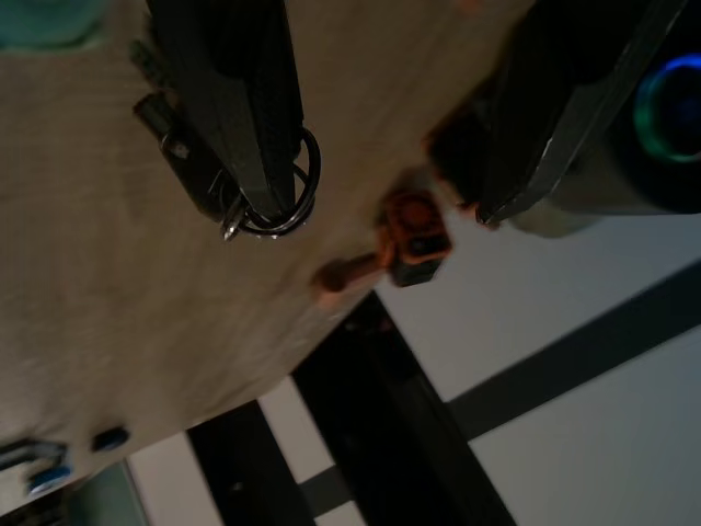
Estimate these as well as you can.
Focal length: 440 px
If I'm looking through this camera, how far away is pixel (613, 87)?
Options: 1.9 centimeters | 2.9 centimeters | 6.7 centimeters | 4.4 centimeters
6.7 centimeters

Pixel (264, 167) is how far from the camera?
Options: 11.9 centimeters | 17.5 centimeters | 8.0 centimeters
8.0 centimeters

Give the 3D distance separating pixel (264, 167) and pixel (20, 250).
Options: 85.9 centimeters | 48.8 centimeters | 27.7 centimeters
27.7 centimeters

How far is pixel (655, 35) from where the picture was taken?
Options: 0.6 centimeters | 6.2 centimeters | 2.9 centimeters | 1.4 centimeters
6.2 centimeters

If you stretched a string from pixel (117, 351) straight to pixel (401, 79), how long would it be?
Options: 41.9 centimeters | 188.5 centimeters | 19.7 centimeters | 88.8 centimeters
41.9 centimeters

